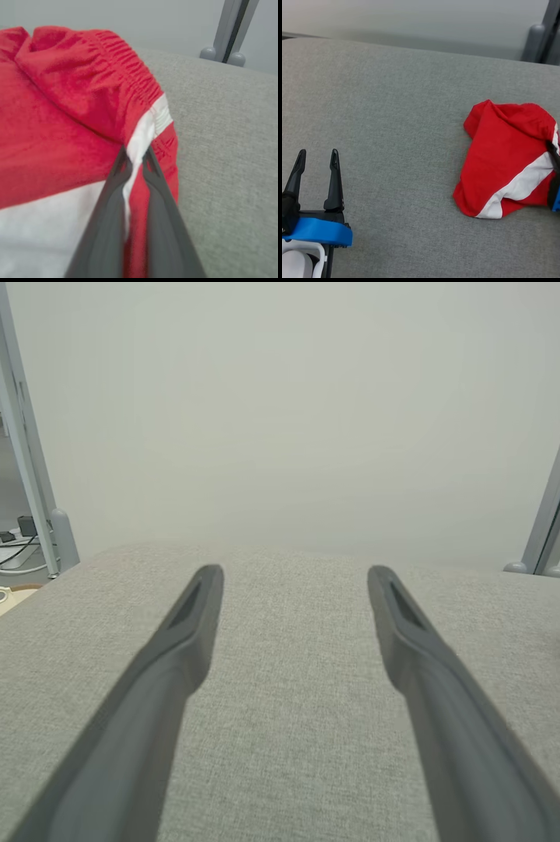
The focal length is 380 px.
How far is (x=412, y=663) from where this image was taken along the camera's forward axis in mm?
75

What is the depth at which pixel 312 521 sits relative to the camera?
30.06 inches

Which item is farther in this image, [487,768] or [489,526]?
[489,526]

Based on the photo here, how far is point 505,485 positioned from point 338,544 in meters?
0.32

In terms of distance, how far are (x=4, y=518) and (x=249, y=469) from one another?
4.148ft

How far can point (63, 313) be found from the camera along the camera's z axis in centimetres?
68.9

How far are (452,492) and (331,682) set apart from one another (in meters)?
0.52

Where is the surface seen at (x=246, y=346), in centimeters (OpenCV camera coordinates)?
(-5.7, -36.4, 63.7)

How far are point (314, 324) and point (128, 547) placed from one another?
446 millimetres

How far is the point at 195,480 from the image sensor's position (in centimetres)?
78.7

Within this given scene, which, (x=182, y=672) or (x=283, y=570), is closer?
(x=182, y=672)

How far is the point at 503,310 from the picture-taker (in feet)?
1.69

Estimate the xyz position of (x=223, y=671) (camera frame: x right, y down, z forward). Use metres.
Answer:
(-0.040, 0.079, 0.279)

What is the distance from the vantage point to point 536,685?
9.97 inches

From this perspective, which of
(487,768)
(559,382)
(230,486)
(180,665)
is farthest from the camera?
(230,486)

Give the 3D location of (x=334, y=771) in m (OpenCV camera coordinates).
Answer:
(0.030, 0.116, 0.211)

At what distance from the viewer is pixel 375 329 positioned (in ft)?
1.88

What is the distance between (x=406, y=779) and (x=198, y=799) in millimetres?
111

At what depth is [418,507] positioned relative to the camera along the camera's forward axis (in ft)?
2.26

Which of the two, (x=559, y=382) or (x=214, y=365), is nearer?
(x=559, y=382)

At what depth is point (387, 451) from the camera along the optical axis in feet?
2.16

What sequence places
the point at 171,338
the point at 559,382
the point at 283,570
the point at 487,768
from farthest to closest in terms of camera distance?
the point at 171,338, the point at 559,382, the point at 283,570, the point at 487,768

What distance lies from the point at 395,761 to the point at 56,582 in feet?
1.25
